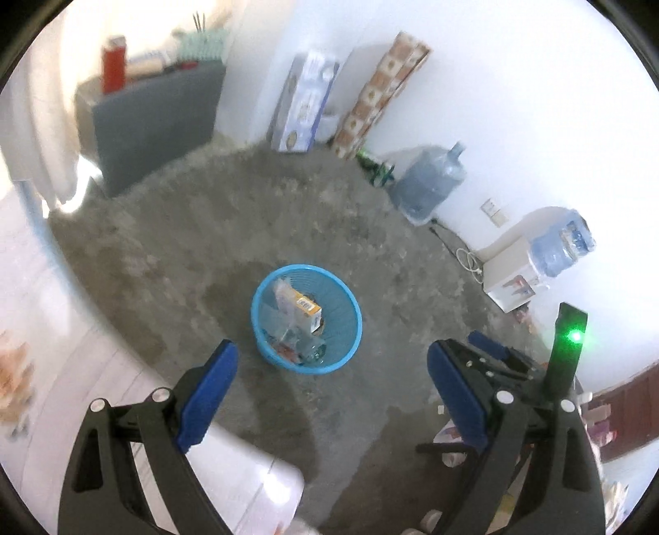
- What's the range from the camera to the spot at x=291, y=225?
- about 34 inches
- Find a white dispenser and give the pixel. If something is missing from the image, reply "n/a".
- x=515, y=276
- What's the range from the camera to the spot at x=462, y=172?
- about 42 inches
